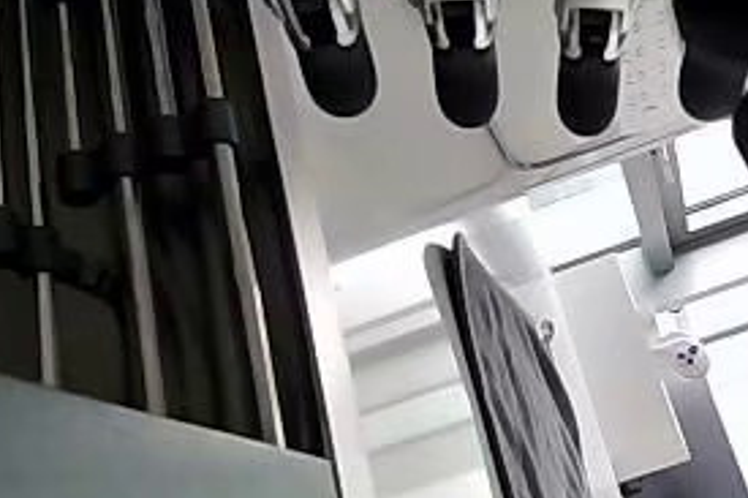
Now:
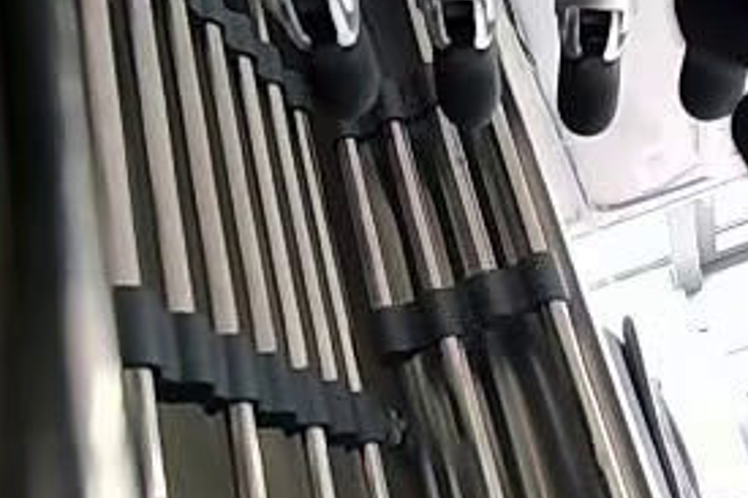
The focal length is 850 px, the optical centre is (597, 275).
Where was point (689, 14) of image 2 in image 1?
on the gripper
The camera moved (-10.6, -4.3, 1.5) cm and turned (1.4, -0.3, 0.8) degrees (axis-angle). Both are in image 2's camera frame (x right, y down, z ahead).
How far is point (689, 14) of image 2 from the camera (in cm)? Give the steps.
In image 1: it moves with the camera, so can't triangulate
Depth by eye: about 6.9 cm
